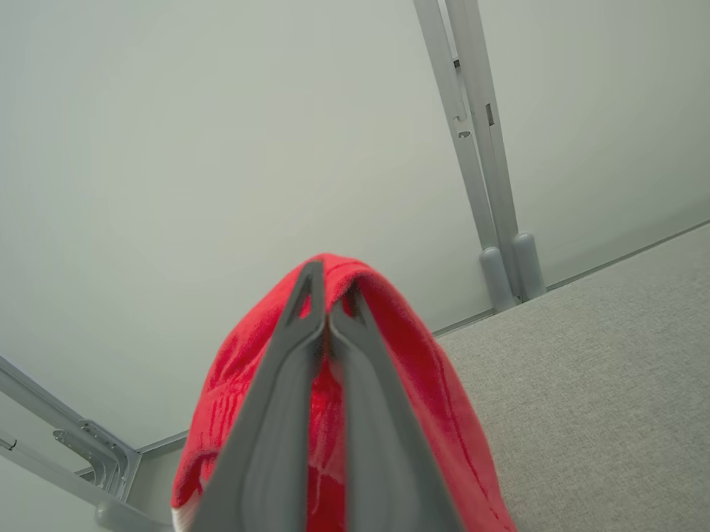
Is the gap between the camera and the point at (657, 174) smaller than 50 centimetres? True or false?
false
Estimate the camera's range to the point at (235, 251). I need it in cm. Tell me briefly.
In this image, the depth of the point at (235, 251) is roughly 63.1 centimetres.
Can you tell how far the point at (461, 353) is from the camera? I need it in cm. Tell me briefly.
Relative to the camera, the point at (461, 353) sits at a depth of 41.5 centimetres.
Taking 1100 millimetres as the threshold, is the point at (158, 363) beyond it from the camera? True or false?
false
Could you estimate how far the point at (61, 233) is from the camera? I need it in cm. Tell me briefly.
From the lens, the point at (61, 233) is about 55.4 centimetres away.
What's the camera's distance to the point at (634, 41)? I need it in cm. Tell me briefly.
The camera sees the point at (634, 41) at a depth of 55.1 centimetres.
